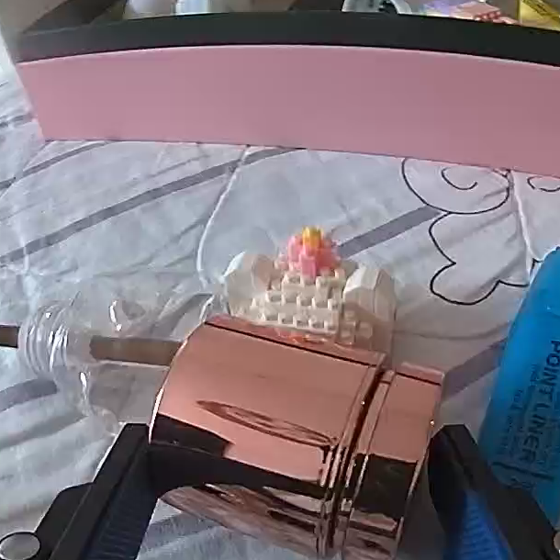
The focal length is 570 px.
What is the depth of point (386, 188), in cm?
20.5
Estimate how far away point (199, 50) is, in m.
0.21
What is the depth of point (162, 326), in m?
0.17
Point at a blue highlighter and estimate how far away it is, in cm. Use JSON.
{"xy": [533, 427], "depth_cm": 11.7}
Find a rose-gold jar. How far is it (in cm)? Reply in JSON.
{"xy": [319, 414], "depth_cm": 9.9}
